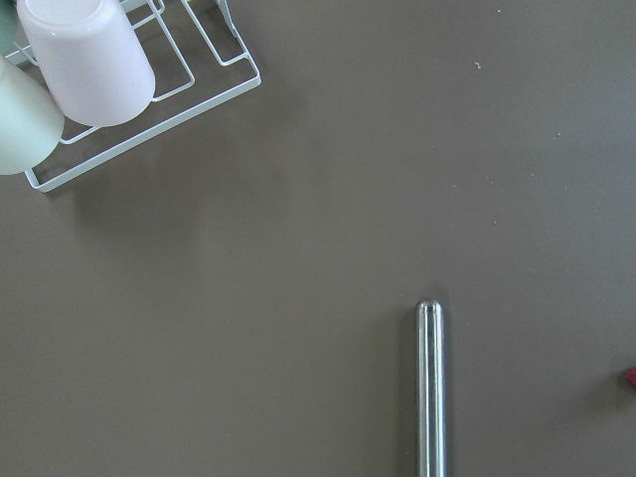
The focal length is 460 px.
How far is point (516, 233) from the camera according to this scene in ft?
1.38

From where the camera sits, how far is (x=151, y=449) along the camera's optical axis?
0.39 m

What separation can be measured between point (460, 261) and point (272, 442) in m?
0.23

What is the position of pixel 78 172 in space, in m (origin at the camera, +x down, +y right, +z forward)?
(-0.062, -0.217, 0.417)

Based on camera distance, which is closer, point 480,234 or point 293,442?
point 293,442

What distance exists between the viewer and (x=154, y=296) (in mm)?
407

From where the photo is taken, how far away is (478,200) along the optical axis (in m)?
0.42

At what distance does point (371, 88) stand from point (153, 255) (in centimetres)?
25.4

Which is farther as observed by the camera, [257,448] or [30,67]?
[30,67]

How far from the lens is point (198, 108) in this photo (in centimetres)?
42.7

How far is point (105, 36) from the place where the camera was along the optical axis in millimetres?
287

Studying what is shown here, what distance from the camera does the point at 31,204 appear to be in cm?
41.8

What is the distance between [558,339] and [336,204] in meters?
0.23

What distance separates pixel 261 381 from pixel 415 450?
0.467 ft

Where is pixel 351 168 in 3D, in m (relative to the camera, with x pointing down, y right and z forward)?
(-0.067, 0.030, 0.428)

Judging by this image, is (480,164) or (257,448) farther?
(480,164)

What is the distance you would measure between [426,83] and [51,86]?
31.6cm

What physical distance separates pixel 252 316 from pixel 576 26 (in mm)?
421

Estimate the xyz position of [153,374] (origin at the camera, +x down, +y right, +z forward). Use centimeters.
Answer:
(11.4, -14.2, 39.7)

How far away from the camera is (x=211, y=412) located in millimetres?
393

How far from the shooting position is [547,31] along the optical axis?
1.483ft
